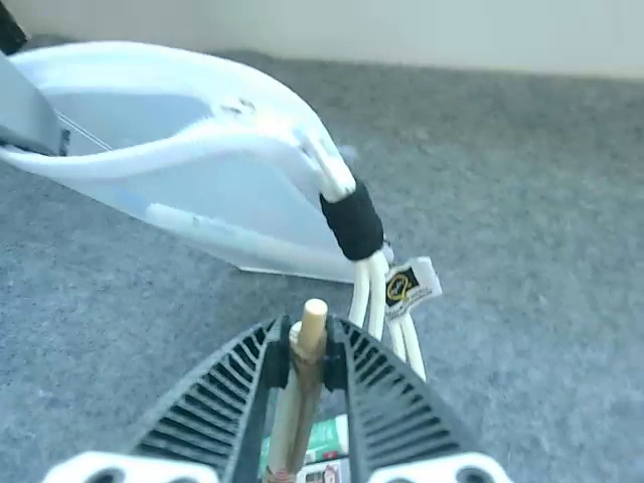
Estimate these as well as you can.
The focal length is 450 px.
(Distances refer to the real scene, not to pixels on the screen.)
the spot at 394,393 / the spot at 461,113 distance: 36.1 centimetres.
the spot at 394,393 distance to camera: 9.7 centimetres.
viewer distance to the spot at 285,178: 15.8 centimetres.
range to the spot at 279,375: 12.0 centimetres.
